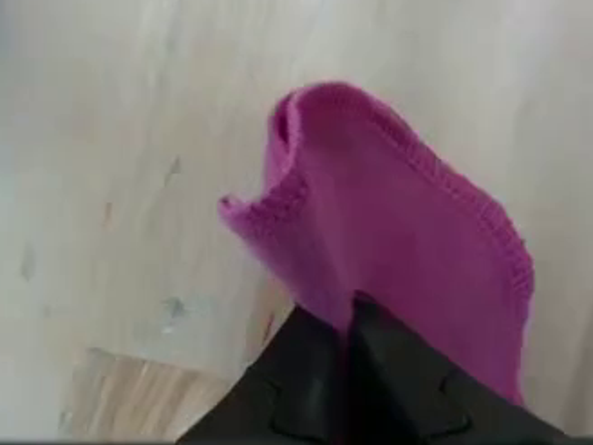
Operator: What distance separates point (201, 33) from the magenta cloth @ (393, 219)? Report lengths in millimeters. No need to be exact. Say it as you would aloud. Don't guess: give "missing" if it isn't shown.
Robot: seventy millimetres
